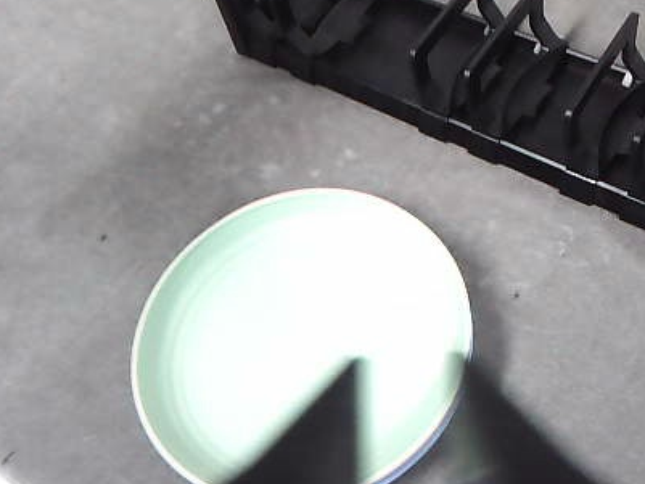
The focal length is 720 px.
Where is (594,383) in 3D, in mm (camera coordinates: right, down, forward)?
(161, 84, 420)

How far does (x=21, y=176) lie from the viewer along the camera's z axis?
600 millimetres

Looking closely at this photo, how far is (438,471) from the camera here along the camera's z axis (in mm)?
414

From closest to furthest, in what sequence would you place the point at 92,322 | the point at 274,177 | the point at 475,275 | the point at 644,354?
1. the point at 644,354
2. the point at 475,275
3. the point at 92,322
4. the point at 274,177

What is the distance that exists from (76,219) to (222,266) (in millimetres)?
140

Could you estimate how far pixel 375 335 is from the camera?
0.457 meters

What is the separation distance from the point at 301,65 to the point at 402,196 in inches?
5.86

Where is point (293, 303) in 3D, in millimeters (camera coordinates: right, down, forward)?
(-19, 40, 481)

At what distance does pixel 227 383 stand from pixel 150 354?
50 mm

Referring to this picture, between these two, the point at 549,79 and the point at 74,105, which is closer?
the point at 549,79

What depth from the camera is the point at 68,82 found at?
2.122ft

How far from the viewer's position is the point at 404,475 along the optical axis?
0.418 m

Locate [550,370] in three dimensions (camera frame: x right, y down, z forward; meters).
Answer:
(0.137, 0.078, 0.430)

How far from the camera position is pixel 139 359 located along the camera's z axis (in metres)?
0.452

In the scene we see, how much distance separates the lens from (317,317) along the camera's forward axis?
1.549ft

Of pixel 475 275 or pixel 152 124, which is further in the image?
pixel 152 124

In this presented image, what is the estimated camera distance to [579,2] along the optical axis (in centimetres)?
57.9

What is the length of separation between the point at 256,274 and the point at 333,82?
0.579 ft

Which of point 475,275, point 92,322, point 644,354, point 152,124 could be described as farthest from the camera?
point 152,124

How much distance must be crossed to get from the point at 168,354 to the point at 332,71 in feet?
0.815

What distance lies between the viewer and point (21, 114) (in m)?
0.637

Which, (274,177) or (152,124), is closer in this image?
(274,177)

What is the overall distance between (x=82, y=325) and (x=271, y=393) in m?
0.149
